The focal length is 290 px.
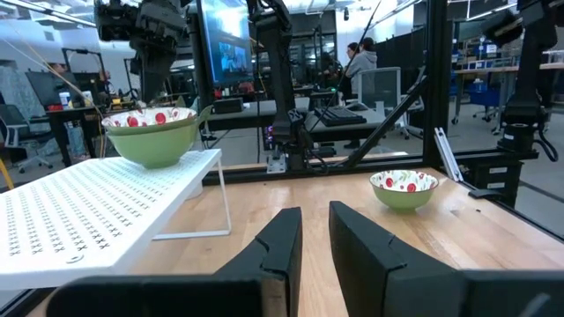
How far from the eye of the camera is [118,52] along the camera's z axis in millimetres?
4156

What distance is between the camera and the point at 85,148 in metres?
3.612

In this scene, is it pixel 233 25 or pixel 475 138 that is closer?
pixel 233 25

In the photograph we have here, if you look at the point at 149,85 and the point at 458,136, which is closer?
the point at 149,85

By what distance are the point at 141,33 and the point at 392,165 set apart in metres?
0.643

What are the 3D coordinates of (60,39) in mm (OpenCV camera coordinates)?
(-3055, -1665, 3845)

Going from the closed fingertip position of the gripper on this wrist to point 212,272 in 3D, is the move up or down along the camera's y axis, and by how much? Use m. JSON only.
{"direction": "down", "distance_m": 0.138}

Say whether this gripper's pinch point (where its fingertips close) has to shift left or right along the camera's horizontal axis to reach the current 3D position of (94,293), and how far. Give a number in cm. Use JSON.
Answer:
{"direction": "left", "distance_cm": 3.4}

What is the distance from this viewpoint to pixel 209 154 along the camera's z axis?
435mm

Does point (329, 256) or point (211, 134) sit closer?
point (329, 256)

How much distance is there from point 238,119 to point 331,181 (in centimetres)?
58.6

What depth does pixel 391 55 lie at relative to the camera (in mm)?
2981

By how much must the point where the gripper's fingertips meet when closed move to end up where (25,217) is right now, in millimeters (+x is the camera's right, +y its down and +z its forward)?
(-247, 32, 149)

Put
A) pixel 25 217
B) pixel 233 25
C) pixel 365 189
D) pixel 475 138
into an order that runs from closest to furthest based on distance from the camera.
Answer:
pixel 25 217, pixel 365 189, pixel 233 25, pixel 475 138

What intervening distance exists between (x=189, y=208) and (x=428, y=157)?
2.013ft

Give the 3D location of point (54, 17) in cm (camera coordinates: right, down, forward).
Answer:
(-307.2, -192.3, 376.6)

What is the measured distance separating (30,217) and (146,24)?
0.280m

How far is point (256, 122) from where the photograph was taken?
113.9cm

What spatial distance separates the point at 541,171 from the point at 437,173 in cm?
256.8

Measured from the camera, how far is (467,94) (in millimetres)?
4449

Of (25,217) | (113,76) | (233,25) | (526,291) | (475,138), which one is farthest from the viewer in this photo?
(113,76)

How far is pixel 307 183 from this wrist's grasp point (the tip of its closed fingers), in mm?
610

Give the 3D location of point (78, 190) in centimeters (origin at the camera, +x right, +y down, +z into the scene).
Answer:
(-23.2, 3.3, 31.9)

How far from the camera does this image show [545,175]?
2354 mm

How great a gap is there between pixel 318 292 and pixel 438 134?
55.1 centimetres

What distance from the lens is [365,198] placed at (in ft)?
1.961

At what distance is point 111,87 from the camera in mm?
4055
